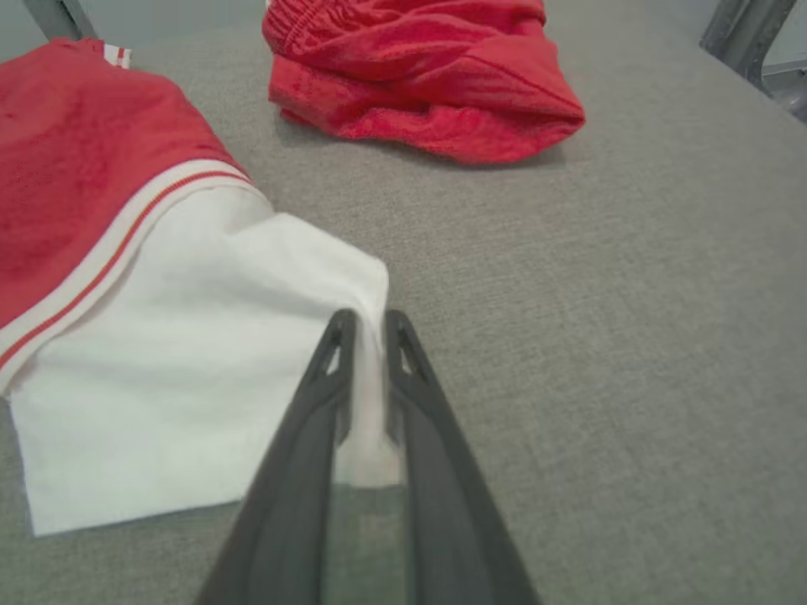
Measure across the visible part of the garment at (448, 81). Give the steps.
Actual size ≈ 12.5 cm
Endpoints: (270, 81), (566, 81)
Size in pixels = 566 − 270 = 296 px
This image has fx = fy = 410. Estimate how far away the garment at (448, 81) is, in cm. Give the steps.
Depth = focal length × actual size / size in pixels = 410 × 12.5 / 296 = 17.3 cm
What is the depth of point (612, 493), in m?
0.118
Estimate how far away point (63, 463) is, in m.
0.125
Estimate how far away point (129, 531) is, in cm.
12.1
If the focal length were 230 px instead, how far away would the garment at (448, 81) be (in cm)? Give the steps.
Depth = focal length × actual size / size in pixels = 230 × 12.5 / 296 = 9.7 cm
